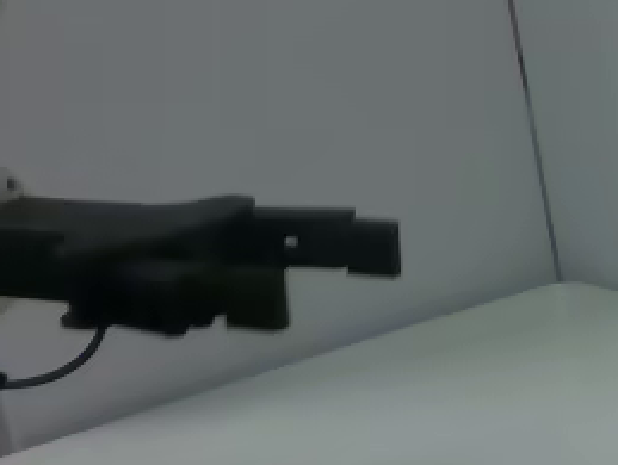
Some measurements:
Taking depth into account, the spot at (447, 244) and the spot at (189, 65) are 219mm apart.
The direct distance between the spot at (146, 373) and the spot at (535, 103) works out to 324mm.
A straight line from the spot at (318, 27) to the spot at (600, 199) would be 220mm long.
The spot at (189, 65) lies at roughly 927mm from the camera.
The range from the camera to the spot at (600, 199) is 960mm.
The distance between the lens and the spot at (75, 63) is 905mm.
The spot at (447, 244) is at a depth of 1004mm.
